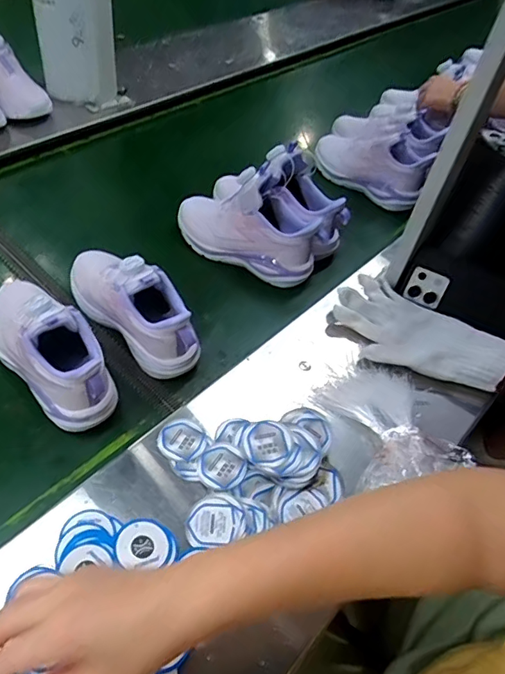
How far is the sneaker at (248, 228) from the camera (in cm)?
70.3
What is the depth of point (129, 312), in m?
0.555
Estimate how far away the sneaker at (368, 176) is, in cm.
87.9
